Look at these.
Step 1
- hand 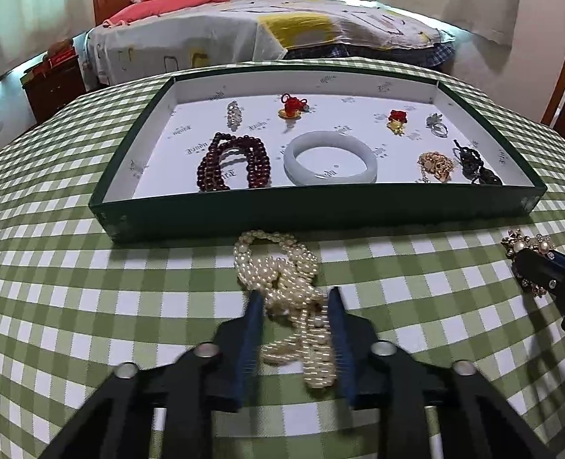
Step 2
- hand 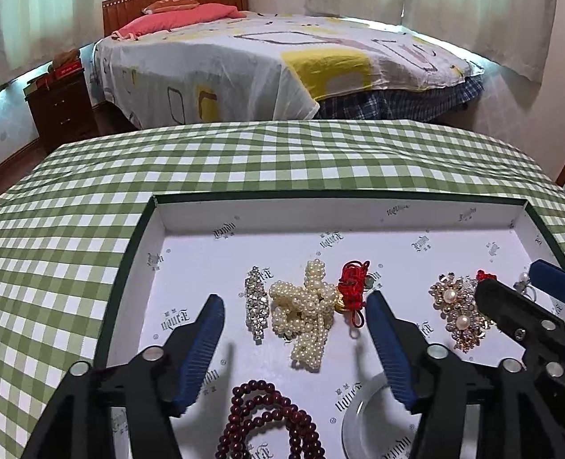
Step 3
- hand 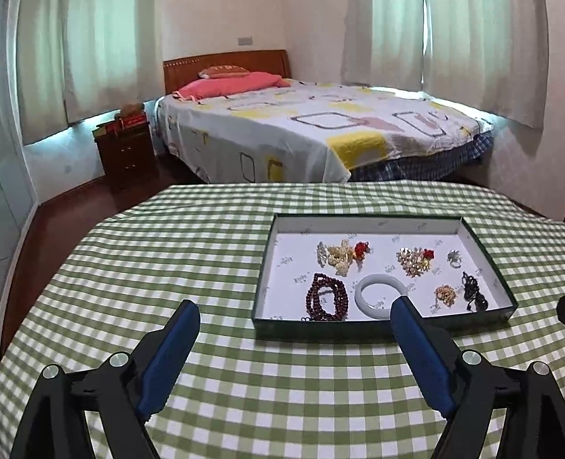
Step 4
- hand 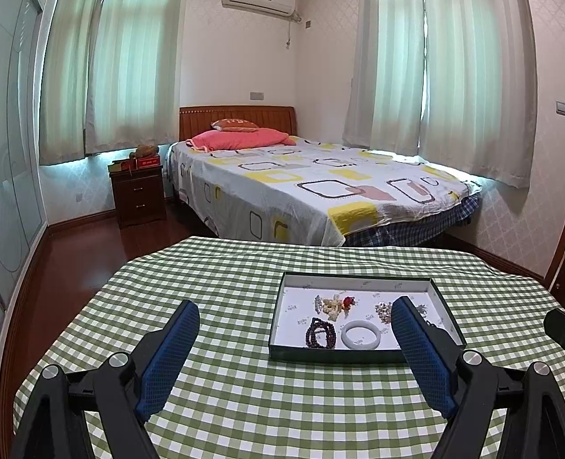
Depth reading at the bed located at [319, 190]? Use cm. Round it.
102 centimeters.

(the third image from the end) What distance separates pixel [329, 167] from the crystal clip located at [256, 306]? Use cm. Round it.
16 centimeters.

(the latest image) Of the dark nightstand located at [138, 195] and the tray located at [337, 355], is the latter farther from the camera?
No.

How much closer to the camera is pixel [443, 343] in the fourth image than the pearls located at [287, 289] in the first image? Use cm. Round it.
5 centimeters.

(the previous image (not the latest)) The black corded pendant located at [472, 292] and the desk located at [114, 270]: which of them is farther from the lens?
The desk.

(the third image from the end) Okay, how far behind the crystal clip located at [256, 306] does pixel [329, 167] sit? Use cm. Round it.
10 centimeters.

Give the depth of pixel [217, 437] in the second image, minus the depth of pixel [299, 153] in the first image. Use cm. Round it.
-10 centimeters.

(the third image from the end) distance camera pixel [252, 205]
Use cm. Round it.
18 centimeters.

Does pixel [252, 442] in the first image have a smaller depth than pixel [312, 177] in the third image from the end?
Yes.

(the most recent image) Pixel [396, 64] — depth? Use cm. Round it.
176 centimeters.

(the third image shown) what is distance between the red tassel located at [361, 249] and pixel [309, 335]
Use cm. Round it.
17 centimeters.

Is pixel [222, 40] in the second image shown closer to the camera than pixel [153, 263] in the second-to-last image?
No.

